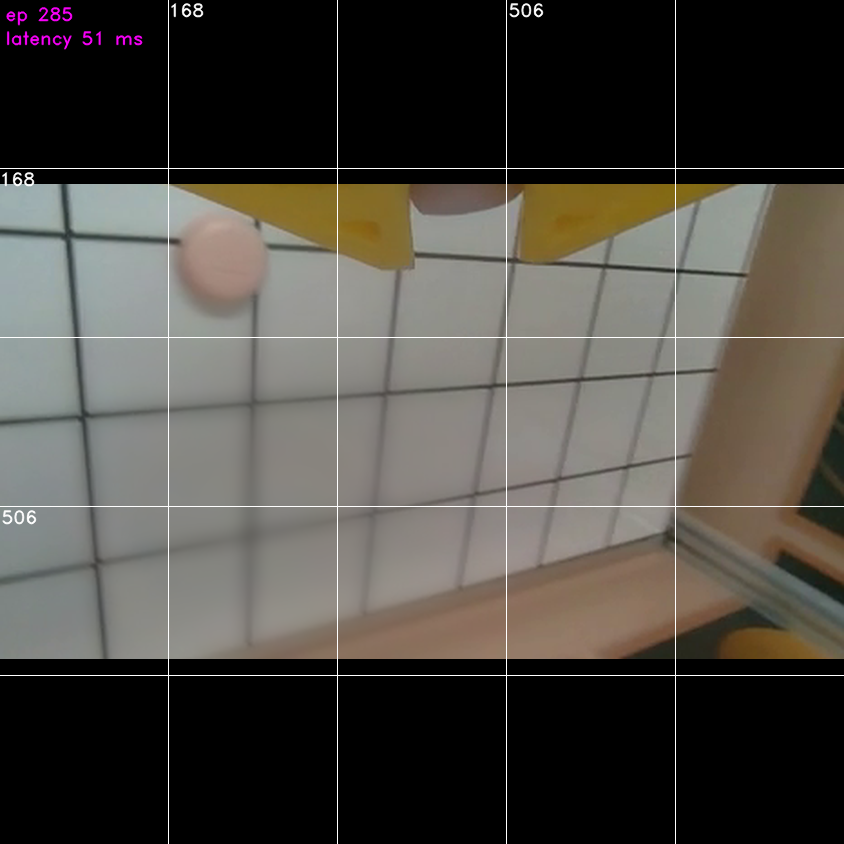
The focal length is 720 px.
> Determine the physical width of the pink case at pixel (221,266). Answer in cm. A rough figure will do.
The pink case at pixel (221,266): about 5 centimeters.
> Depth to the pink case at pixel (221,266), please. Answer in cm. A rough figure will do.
The pink case at pixel (221,266) sits about 40 centimeters away.
